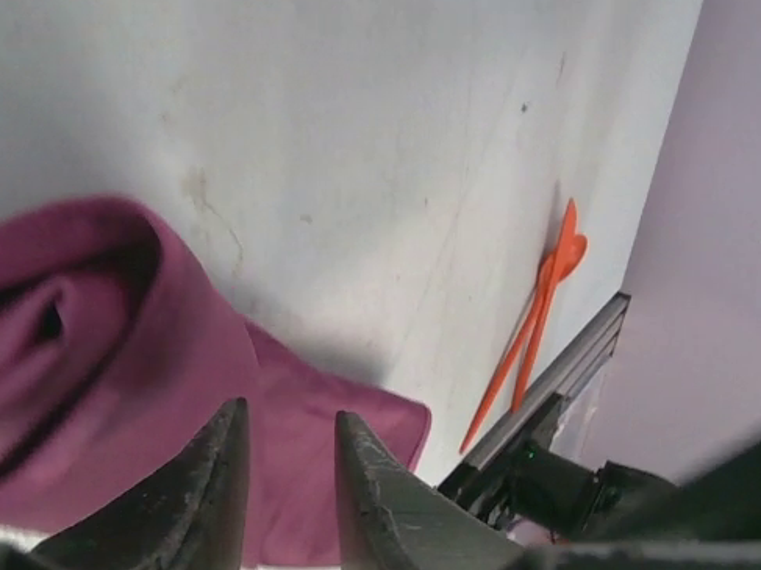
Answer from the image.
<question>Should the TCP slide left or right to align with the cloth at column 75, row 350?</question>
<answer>Left</answer>
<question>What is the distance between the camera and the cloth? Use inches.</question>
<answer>About 6.1 in</answer>
